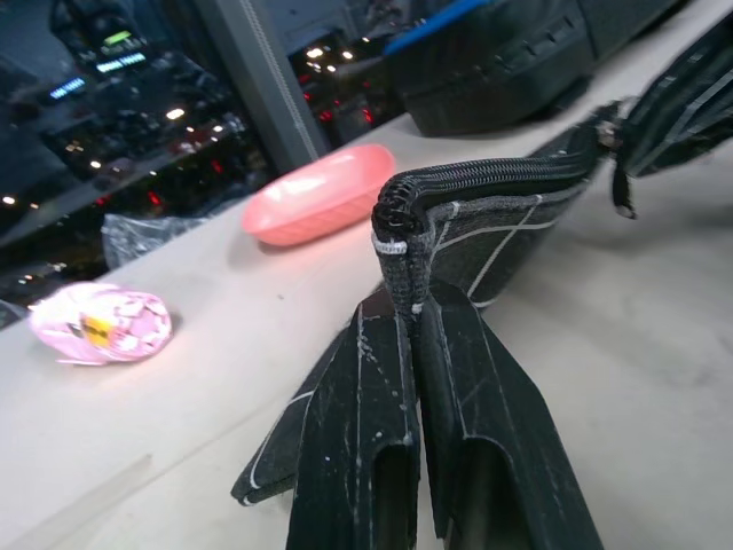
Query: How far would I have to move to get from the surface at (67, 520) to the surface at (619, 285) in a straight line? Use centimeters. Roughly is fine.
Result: ~28 cm
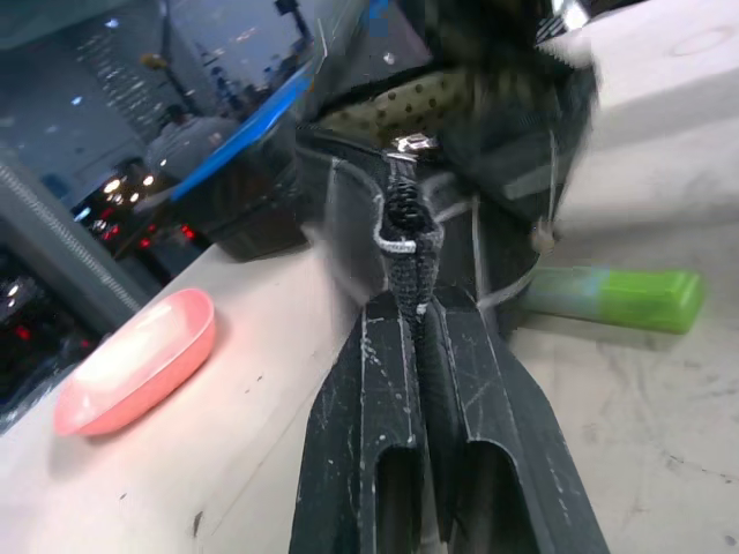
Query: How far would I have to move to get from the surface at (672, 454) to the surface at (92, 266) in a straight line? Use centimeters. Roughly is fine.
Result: ~87 cm
